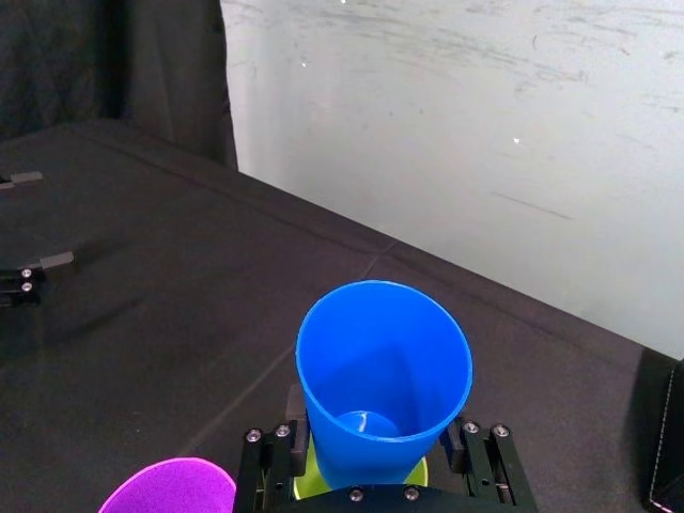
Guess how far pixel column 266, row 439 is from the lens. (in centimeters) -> 14.9 centimeters
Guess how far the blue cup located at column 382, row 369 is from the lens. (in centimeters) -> 18.3 centimeters
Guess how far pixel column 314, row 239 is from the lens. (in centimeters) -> 46.8 centimeters
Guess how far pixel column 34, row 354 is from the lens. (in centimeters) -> 33.6 centimeters
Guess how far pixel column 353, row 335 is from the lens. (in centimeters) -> 17.5 centimeters
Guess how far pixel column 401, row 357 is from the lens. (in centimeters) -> 17.7 centimeters
